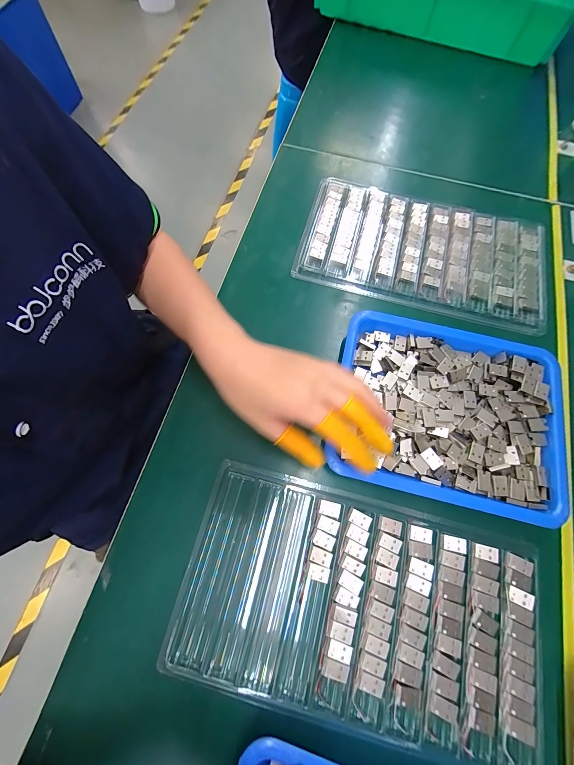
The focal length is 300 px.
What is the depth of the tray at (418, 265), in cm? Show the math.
Edge pixels: (306, 226), (544, 283)
Actual size: about 30.1 cm
Apparent size = sqrt((544 - 306)^2 + (283 - 226)^2) = 245 px
Distance = focal length * actual size / apparent size = 300 * 30.1 / 245 = 36.9 cm
